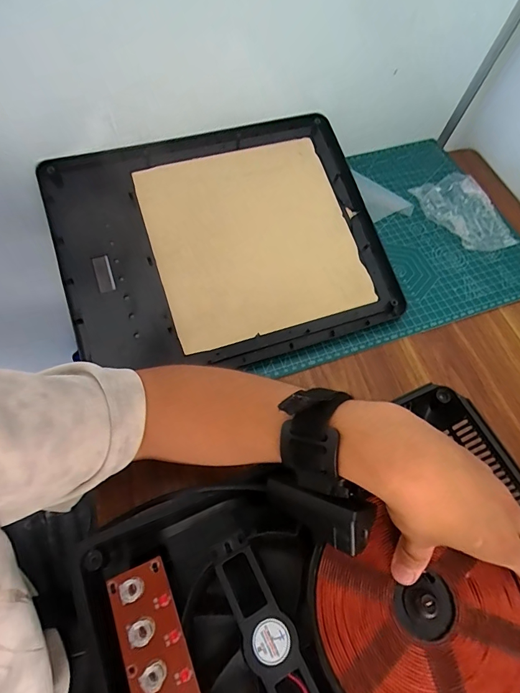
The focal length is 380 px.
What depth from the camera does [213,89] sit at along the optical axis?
394 millimetres

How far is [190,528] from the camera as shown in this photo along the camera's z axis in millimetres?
310

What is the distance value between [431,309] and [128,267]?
34.7 centimetres

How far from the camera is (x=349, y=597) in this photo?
0.269 metres

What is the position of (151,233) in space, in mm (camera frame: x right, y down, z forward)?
(-119, -124, 421)

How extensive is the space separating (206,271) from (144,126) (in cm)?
16.5

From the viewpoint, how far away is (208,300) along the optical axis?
0.412 metres

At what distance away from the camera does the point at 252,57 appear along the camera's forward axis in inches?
15.21

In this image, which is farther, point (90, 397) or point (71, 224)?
point (71, 224)

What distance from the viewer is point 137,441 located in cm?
29.4

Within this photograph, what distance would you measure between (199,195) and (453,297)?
0.321 metres

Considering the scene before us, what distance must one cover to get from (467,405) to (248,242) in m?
0.278

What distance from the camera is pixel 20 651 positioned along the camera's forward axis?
274mm

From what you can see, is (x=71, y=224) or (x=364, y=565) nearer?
(x=364, y=565)

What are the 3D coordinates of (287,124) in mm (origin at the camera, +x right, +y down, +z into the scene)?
(34, -278, 482)

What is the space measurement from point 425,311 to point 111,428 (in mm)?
359

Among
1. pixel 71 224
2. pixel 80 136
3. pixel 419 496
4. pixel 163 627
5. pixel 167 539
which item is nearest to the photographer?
pixel 419 496

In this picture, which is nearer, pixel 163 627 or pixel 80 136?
pixel 163 627

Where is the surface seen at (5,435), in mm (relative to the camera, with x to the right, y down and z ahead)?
(-148, 51, 223)

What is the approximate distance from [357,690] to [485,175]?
0.653 metres

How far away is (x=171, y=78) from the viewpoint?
31.9 cm

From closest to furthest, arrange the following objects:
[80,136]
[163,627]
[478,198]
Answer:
[163,627], [80,136], [478,198]

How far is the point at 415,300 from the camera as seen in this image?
17.82 inches
